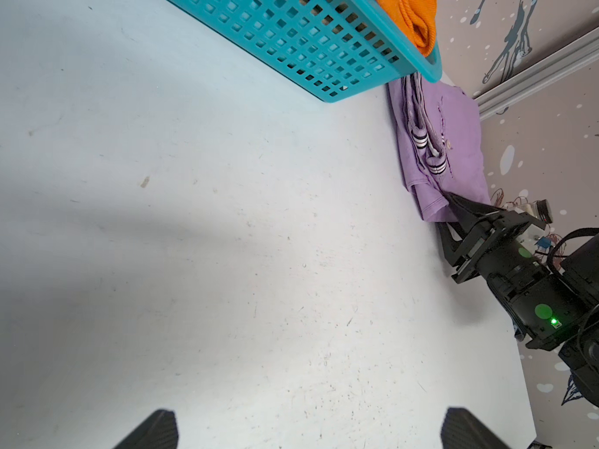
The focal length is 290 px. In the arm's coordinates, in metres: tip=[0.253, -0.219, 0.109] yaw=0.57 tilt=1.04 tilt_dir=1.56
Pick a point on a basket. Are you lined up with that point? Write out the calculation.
Basket: at (335, 46)
Going straight down, the gripper lands at: (194, 397)
Error right in the image ~ 0.058 m
Error up in the image ~ 0.242 m
Image right, in the arm's axes = (cos(yaw), sin(yaw)) = (cos(0.57), sin(0.57)) = (0.842, 0.540)
Image up, in the arm's axes = (-sin(yaw), cos(yaw)) = (-0.540, 0.842)
Move = error right * image right + error up * image up = 0.058 * (0.842, 0.540) + 0.242 * (-0.540, 0.842) = (-0.082, 0.235) m
Target = tip + move = (0.253, -0.219) + (-0.082, 0.235) = (0.171, 0.016) m
Length of the move = sqrt((-0.082)**2 + 0.235**2) = 0.249 m
Lined up (within 0.02 m)? 0.249 >= 0.02, so no
